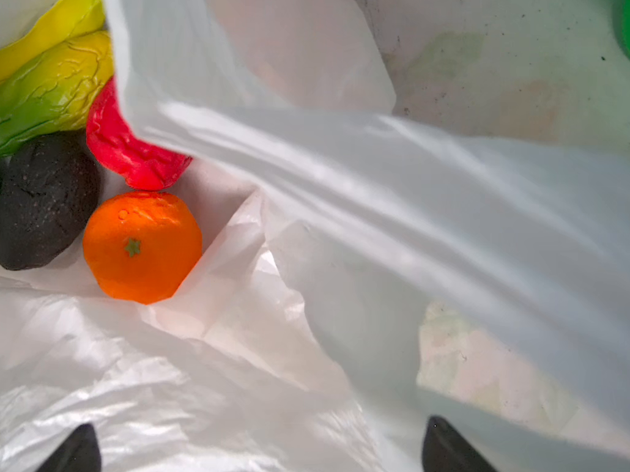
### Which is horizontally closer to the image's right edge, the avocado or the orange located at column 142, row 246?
the orange

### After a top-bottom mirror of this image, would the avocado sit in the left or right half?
left

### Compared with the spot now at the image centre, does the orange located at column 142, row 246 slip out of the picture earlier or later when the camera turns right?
earlier

